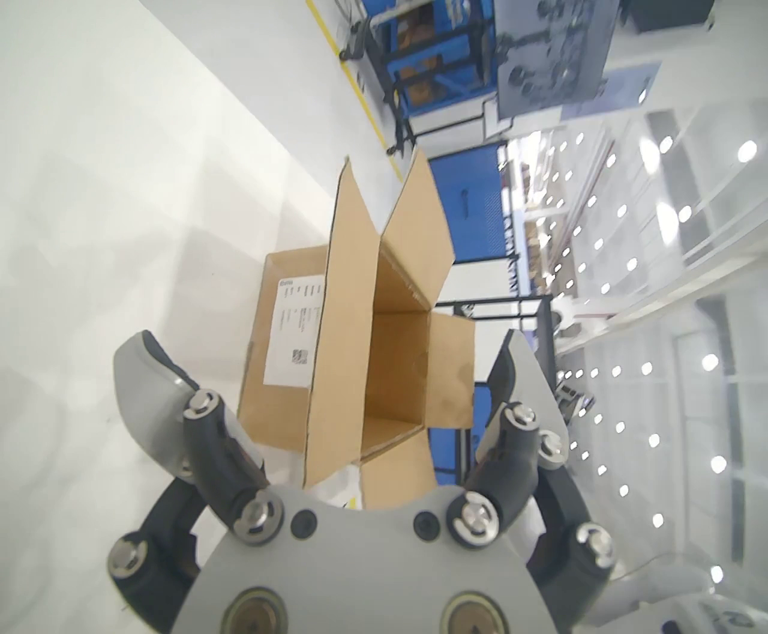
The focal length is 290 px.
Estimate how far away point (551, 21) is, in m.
1.73
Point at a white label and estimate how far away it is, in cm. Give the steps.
Location: (294, 329)
Edges: (286, 385), (302, 276)
Size in pixels = sqrt((302 - 286)^2 + (385 - 276)^2) = 110 px
Physical size: about 12.7 cm
Distance from the camera = focal length * physical size / size in pixels = 290 * 12.7 / 110 = 33.5 cm
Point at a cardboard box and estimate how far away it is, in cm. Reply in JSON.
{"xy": [396, 355], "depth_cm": 58.0}
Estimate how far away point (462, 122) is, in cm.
293.0
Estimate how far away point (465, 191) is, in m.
3.45
